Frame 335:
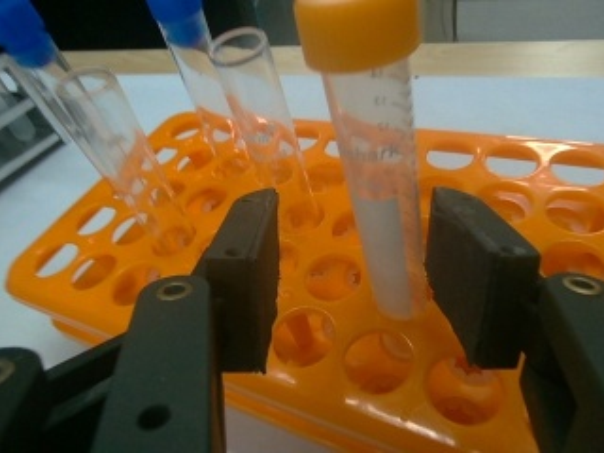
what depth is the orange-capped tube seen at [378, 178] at 8.5 cm
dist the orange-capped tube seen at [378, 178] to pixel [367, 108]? 1.6 cm
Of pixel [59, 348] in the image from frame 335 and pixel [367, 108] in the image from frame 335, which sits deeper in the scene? pixel [59, 348] in the image from frame 335
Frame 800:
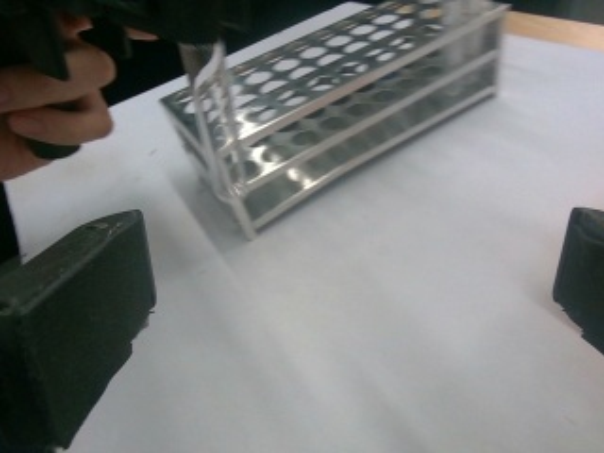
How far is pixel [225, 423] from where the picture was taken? 19.6 cm
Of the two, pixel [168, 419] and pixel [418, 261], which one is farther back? pixel [418, 261]
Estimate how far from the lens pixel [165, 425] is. 20.3 cm
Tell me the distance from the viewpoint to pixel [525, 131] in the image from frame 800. 29.8 cm
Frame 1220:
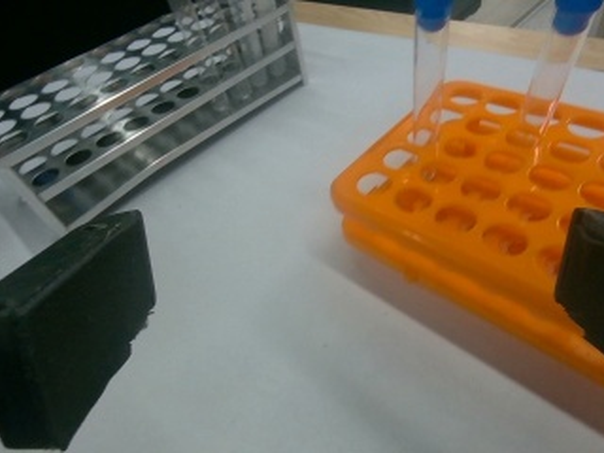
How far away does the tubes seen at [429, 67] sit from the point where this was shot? 18.0 cm
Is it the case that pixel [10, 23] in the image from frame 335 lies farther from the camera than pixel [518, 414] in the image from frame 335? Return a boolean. true
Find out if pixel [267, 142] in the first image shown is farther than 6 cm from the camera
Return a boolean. true
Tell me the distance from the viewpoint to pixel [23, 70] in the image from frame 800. 19.8 cm
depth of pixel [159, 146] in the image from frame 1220 31.4 cm
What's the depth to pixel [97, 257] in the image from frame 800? 7.0 cm
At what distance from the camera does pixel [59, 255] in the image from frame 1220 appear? 6.9 cm
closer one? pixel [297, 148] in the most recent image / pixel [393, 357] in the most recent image pixel [393, 357] in the most recent image
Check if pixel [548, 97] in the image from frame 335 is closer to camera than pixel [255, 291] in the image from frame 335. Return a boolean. false
